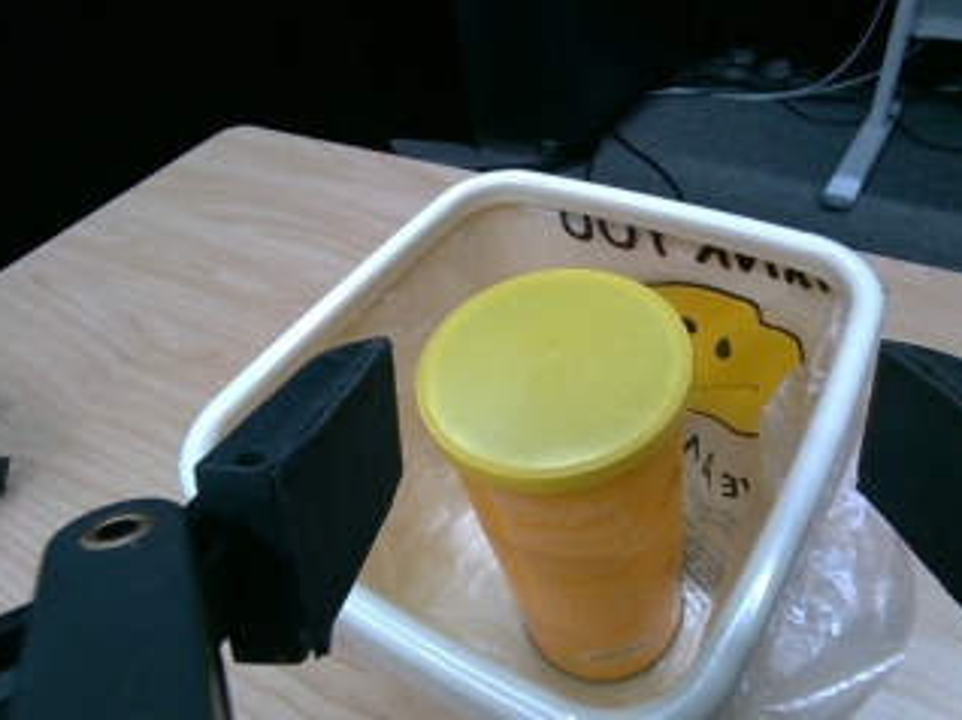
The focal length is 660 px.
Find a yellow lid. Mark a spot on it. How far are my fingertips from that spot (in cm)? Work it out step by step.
Where the fingertips would meet: pixel (628, 394), depth ~ 11.2 cm
Yellow lid: pixel (558, 358), depth ~ 16.8 cm
Forward = object depth - fingertip depth = 16.8 - 11.2 = 5.6 cm
Right of the fingertips ~ -1.4 cm
Down from the fingertips ~ -0.6 cm
Straight-line distance = sqrt(forward**2 + right**2 + down**2) = sqrt(5.6**2 + (-1.4)**2 + (-0.6)**2) = 5.8 cm
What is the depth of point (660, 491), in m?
0.17
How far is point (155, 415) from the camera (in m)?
0.39
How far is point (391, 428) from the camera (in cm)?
9.4
